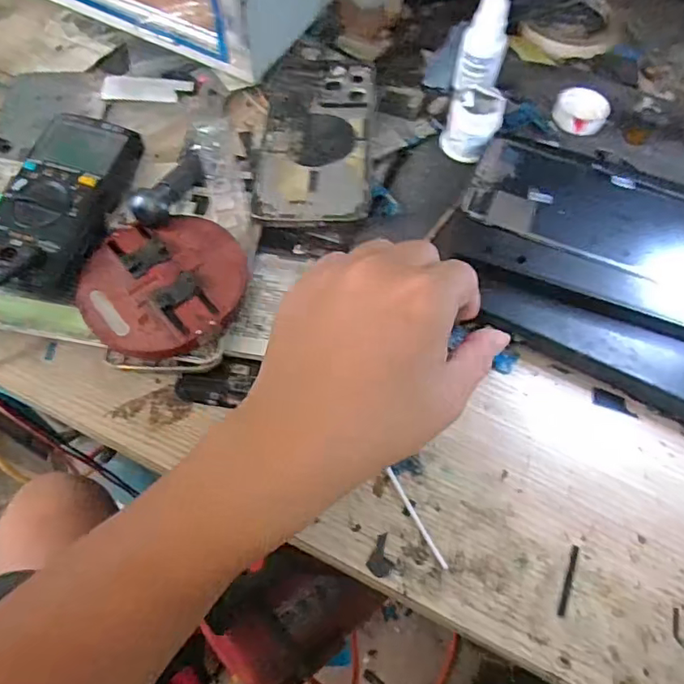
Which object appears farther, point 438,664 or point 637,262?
point 438,664

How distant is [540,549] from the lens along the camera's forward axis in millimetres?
290

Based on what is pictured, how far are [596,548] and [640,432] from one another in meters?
0.076

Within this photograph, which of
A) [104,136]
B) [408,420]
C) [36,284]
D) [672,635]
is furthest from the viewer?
[104,136]

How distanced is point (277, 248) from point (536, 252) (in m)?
0.160

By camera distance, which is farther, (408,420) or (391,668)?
(391,668)

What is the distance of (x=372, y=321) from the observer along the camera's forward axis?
227mm

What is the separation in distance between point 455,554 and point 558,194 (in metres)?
0.230

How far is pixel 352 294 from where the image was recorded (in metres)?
0.235

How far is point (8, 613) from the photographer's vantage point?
0.262 meters

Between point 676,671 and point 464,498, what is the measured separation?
0.411 ft

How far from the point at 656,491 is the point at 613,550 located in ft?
0.145

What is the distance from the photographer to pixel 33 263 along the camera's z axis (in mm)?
314

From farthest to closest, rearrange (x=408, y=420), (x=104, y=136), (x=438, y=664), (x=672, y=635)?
(x=438, y=664), (x=104, y=136), (x=672, y=635), (x=408, y=420)

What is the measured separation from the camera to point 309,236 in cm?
35.6

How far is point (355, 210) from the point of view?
0.353 metres

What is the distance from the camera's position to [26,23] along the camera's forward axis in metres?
0.463

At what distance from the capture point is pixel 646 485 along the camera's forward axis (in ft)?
1.009

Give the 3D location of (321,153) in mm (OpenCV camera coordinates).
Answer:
(-14, -130, 378)

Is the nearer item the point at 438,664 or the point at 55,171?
the point at 55,171

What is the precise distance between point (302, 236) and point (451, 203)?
3.93 inches

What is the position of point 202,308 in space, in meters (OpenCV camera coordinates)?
(-0.079, -0.019, 0.310)

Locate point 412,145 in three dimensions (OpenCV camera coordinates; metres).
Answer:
(0.049, -0.138, 0.385)
